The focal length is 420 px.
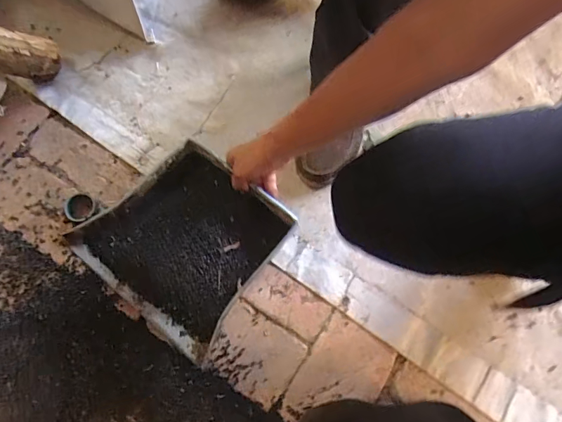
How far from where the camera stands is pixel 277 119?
0.736 m

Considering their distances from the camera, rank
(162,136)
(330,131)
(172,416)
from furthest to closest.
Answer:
(162,136) > (172,416) > (330,131)

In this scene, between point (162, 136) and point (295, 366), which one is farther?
point (162, 136)

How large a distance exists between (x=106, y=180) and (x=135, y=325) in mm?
239

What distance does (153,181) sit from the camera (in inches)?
23.79

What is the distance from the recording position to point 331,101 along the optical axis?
1.503 ft

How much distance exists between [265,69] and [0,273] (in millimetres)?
538

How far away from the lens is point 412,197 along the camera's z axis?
487 mm

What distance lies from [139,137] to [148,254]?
0.226 m

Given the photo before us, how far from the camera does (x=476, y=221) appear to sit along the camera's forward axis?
48.8 cm

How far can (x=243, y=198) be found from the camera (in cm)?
61.9

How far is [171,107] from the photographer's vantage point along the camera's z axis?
0.727 metres

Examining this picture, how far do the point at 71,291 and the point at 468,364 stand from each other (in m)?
0.594

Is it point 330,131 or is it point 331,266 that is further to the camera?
point 331,266

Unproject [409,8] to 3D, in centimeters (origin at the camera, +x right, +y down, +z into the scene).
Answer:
(11.3, -17.9, 38.4)

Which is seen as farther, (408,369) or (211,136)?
(211,136)

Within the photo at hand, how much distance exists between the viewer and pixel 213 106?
72.7cm

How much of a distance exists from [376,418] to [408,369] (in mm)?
113

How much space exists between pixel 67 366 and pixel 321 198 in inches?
17.86

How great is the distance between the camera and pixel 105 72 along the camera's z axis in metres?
0.735

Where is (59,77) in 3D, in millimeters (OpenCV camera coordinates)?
(-385, -232, 714)

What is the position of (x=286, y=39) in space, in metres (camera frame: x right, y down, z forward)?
(0.010, -0.312, 0.777)

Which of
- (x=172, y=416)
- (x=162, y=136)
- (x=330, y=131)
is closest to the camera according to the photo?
(x=330, y=131)
